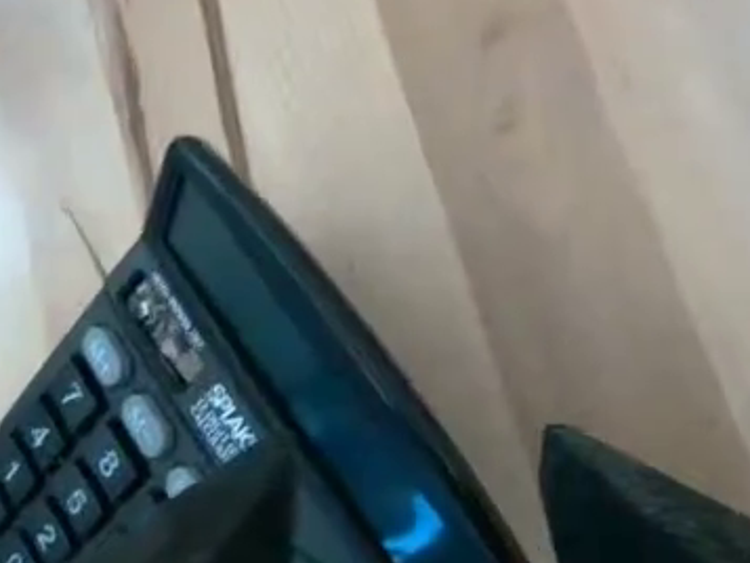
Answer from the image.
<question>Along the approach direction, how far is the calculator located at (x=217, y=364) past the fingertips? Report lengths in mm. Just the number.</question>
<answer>41</answer>
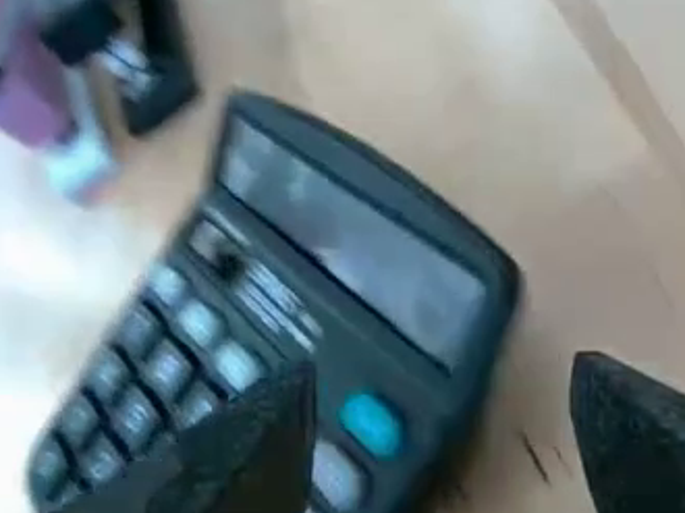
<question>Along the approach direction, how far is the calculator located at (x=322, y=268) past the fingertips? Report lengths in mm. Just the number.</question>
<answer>52</answer>
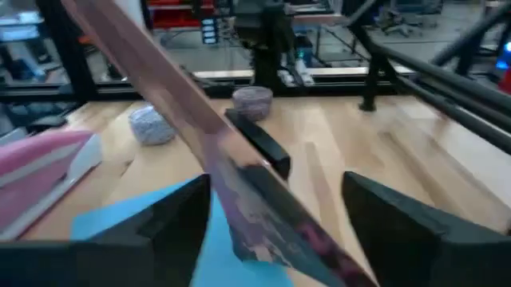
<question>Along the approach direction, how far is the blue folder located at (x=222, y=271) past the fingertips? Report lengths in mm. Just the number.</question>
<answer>52</answer>
